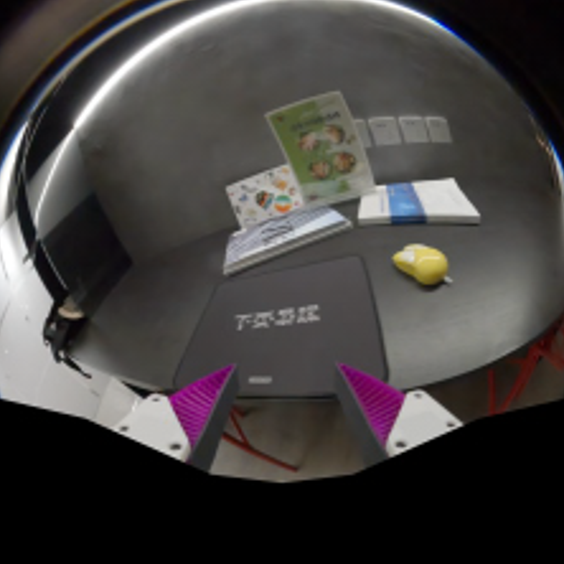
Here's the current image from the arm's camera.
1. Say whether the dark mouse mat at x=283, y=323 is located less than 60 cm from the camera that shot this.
Yes.
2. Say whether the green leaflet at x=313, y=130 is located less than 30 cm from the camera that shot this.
No.
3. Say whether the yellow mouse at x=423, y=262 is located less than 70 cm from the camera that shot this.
Yes.
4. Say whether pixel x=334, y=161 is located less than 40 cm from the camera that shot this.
No.
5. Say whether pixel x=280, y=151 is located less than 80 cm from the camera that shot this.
Yes.
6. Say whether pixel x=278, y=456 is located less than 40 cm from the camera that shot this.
No.
